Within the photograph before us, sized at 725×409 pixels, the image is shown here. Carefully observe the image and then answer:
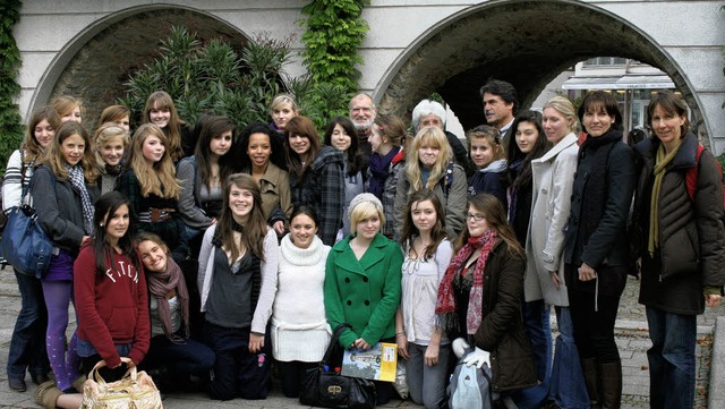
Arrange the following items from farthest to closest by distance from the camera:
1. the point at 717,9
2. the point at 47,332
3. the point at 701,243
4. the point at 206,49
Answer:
the point at 717,9
the point at 206,49
the point at 47,332
the point at 701,243

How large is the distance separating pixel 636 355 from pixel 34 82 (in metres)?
9.18

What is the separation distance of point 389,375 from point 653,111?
2357mm

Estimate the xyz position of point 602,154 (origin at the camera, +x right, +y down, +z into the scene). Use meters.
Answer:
(1.39, -0.29, 5.27)

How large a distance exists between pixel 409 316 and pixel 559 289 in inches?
40.2

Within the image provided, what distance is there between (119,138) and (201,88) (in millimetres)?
1988

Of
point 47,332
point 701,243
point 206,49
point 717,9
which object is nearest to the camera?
point 701,243

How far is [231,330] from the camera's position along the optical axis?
609 cm

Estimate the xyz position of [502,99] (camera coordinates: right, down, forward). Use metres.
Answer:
(1.01, -0.76, 6.53)

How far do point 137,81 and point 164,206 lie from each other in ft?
7.64

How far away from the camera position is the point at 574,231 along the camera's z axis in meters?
5.32

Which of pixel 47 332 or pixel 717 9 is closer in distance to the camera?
pixel 47 332

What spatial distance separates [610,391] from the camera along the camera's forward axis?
17.5 ft

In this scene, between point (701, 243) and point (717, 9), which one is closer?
point (701, 243)

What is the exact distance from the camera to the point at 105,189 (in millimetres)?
6273

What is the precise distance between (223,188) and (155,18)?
696cm

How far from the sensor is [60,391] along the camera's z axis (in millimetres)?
5852

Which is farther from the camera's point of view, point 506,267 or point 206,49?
point 206,49

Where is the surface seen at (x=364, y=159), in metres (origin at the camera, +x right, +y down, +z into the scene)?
(0.01, -0.35, 6.97)

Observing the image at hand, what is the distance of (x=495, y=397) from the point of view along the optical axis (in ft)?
18.2

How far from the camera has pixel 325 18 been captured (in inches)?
445

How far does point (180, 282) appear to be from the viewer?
5984 mm

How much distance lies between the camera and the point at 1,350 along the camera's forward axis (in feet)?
24.0
